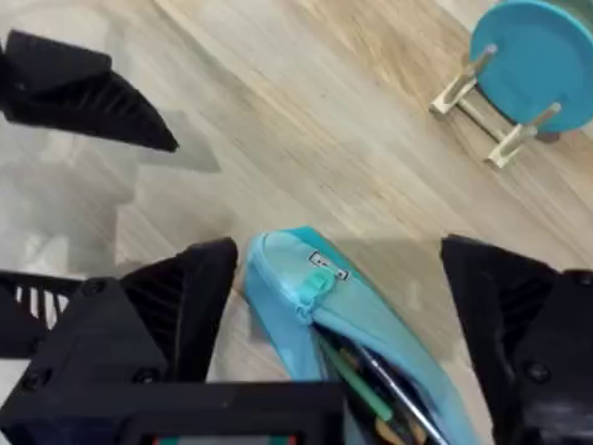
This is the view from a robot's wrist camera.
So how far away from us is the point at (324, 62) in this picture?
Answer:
40.9 cm
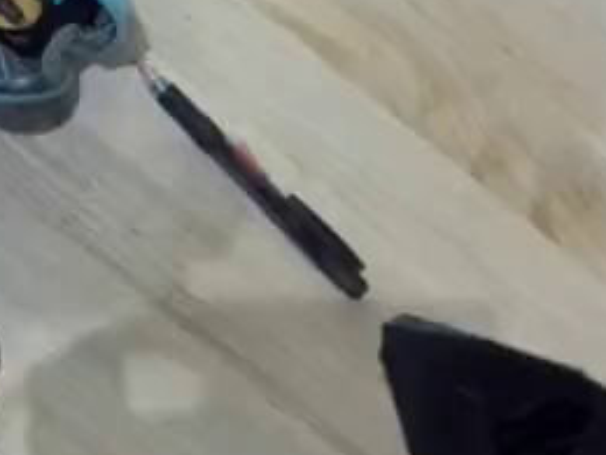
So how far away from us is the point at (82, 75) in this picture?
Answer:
37.8 cm
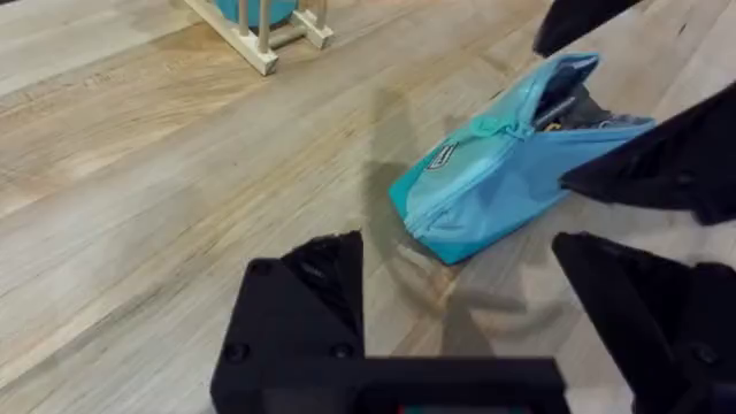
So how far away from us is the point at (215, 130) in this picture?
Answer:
32.7 cm
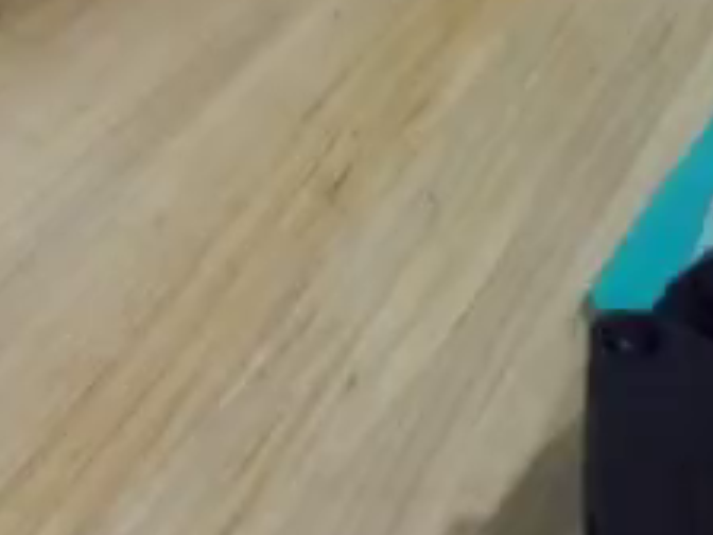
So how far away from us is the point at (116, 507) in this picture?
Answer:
22.3 cm
